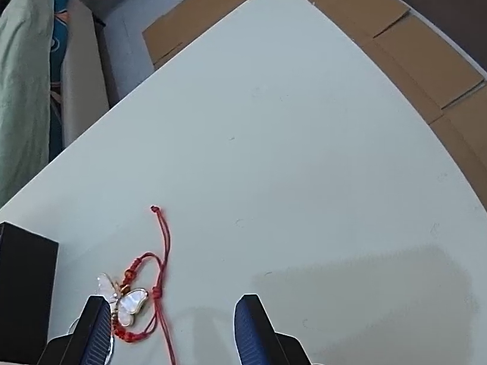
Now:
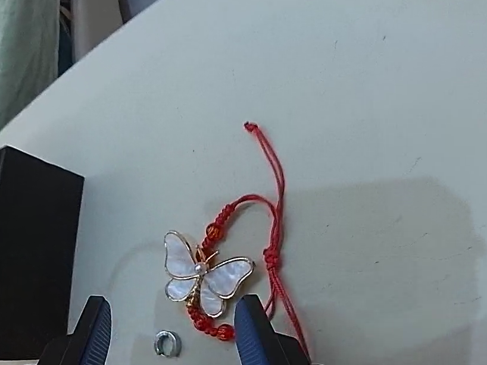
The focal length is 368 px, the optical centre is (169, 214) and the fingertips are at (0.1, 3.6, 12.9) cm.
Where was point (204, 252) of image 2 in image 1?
[122, 287]
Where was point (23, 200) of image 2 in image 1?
[17, 259]
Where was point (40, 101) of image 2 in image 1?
[31, 186]
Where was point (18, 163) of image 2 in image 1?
[14, 235]
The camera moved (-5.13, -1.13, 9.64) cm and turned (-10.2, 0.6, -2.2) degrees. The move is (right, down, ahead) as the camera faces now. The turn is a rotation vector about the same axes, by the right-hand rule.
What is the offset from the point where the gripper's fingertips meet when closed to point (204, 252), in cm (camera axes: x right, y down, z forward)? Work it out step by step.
Same point in image 1: (122, 287)
Lens distortion: small
Corrected for the turn = (122, 287) rotated by (10.2, -0.6, 2.2) degrees = (118, 219)
Disparity in x = 118 - 204 = -86 px
Pixels from centre = 118 - 169 = -51 px
Depth = (focal length * move right - pixels from centre * move ahead) / disparity = (368 * (-5.13) - (-51) * 9.64) / (-86) = (-1887.84 - (-491.64)) / (-86) = -1396.2 / (-86) = 16.2 cm
Right of the camera = (x - centre x) * depth / focal length = (204 - 169) * 16.2 / 368 = 1.5 cm
Down from the camera = (y - centre y) * depth / focal length = (252 - 214) * 16.2 / 368 = 1.7 cm
Offset = (right, down, depth) - fingertips = (1.5, 1.7, 16.2) - (0.1, 3.6, 12.9) = (1.4, -1.9, 3.3) cm
Would closing now pinch that exact spot? no
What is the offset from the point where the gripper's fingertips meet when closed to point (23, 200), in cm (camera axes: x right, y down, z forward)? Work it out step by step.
Same point in image 1: (17, 259)
Lens distortion: too large to triangulate
Estimated depth ~ 18.8 cm
Right of the camera ~ -7.9 cm
Down from the camera ~ -0.7 cm
Offset = (right, down, depth) - fingertips = (-7.9, -0.7, 18.8) - (0.1, 3.6, 12.9) = (-8.0, -4.3, 5.9) cm
Would closing now pinch that exact spot? no
